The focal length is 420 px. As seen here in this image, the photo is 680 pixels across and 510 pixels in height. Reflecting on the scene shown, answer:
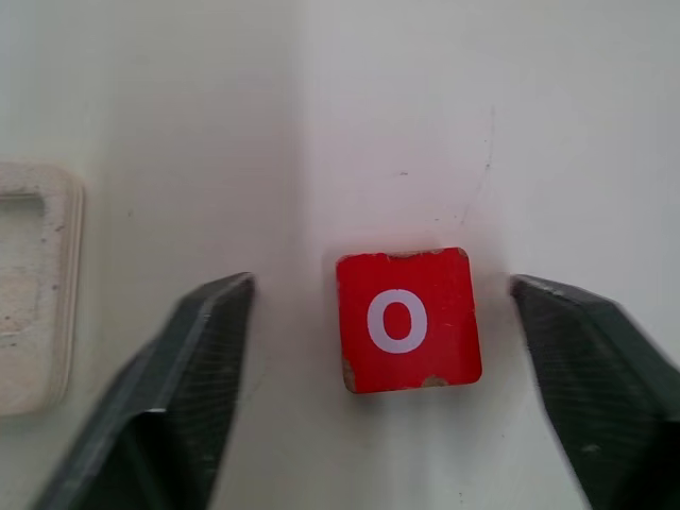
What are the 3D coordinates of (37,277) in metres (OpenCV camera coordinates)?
(-0.069, 0.005, 0.097)

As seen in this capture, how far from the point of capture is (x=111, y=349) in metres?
0.096

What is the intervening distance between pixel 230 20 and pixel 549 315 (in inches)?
4.28

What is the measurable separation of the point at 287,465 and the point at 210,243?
5.5 centimetres

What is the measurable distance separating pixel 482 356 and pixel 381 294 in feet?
0.095

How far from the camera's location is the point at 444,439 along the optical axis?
0.320ft

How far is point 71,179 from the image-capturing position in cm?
10.3

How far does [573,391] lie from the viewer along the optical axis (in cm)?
7.4

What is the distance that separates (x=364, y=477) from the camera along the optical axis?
95mm

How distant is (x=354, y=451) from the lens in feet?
0.314

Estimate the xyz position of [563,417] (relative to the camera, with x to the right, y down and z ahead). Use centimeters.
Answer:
(4.3, 3.0, 7.7)

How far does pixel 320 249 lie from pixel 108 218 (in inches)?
2.06

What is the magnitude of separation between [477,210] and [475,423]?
0.052 meters

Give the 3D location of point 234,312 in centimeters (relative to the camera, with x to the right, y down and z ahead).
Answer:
(-2.1, 1.2, 8.8)

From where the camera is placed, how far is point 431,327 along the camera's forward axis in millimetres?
95

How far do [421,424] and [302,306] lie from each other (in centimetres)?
3.9

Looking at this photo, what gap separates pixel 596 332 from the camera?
0.227 ft

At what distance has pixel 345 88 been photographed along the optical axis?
0.368ft
